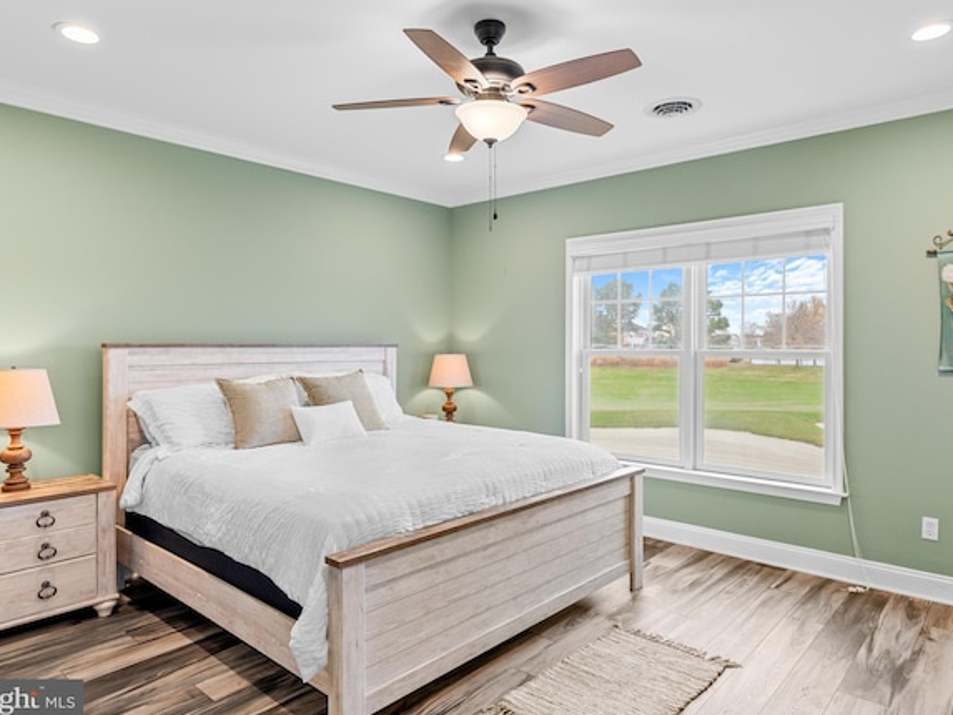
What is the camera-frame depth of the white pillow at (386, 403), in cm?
444.1
